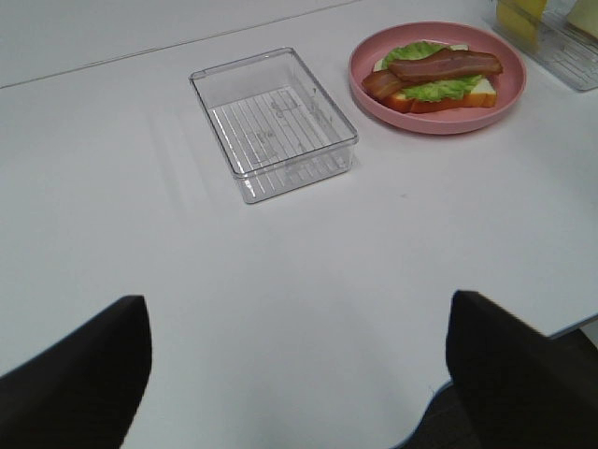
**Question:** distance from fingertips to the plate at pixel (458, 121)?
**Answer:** Right now, the plate is 43.5 centimeters from the gripper tips.

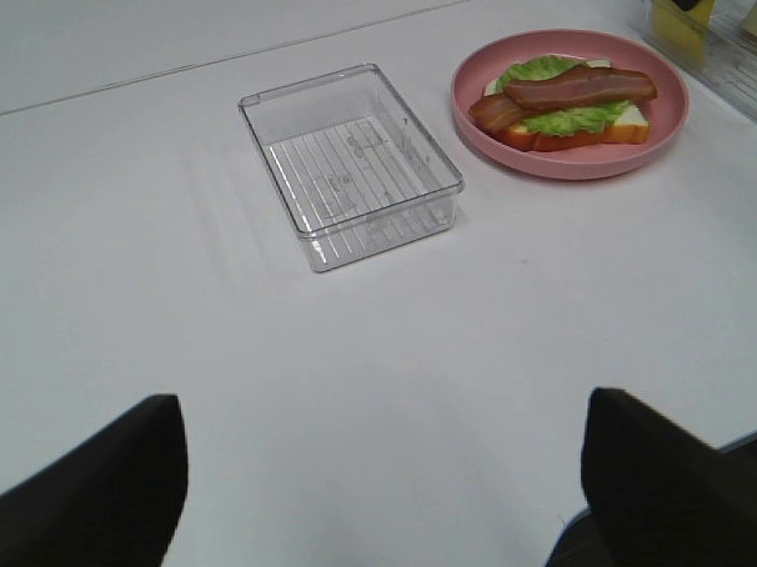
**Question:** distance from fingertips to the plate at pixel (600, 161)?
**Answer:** Right now, the plate is 43.7 centimeters from the gripper tips.

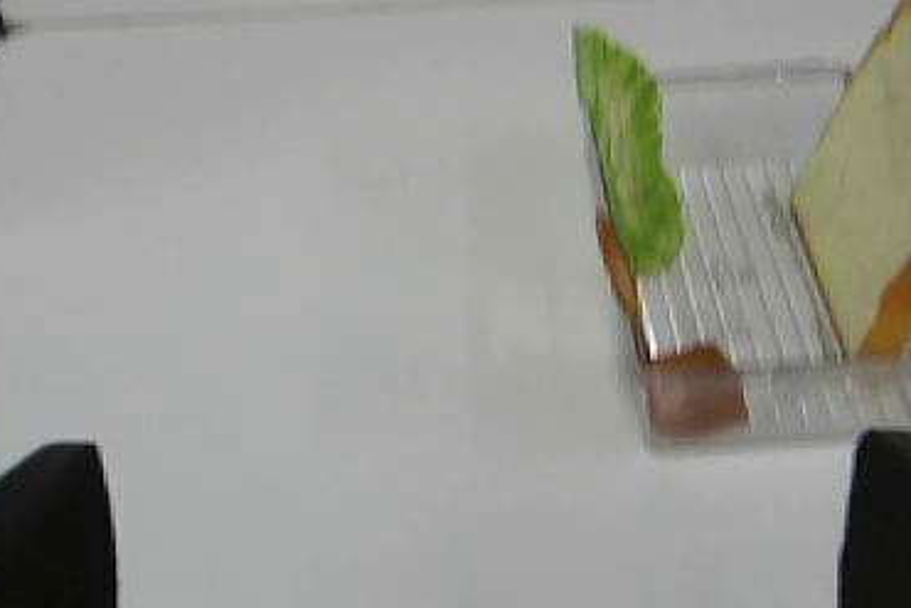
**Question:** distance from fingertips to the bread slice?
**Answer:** Right now, the bread slice is 40.5 centimeters from the gripper tips.

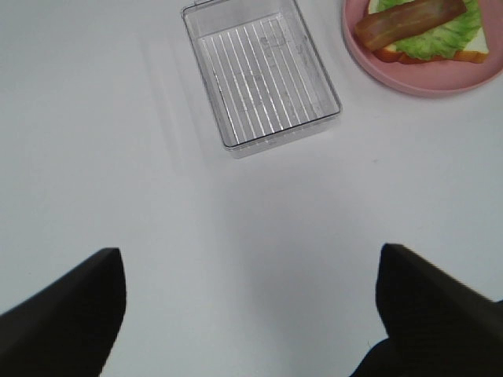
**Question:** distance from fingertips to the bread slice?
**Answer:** Right now, the bread slice is 44.6 centimeters from the gripper tips.

